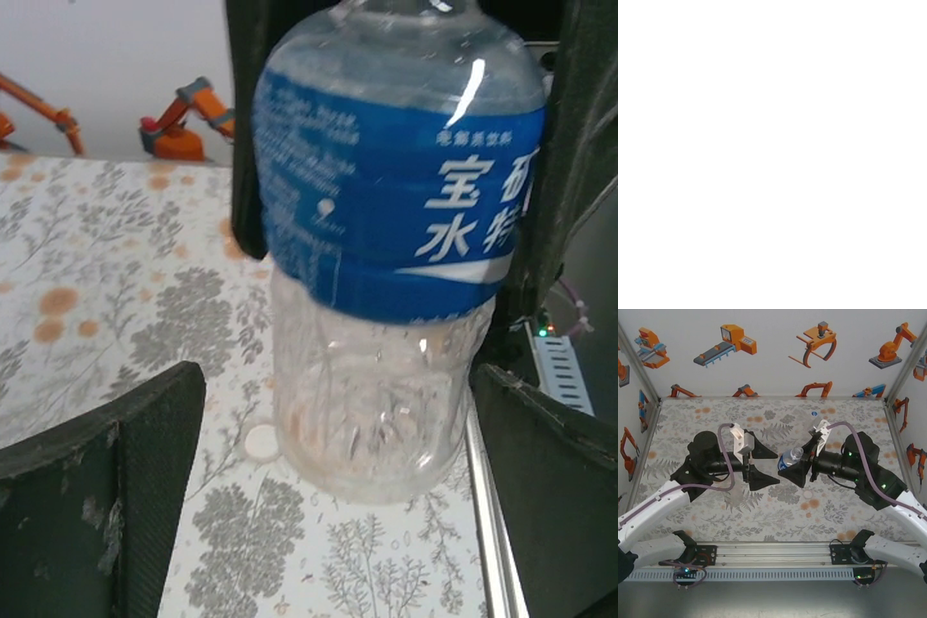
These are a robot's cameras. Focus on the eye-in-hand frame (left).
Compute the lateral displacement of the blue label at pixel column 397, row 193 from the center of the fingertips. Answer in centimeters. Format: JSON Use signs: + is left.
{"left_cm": -1.0}

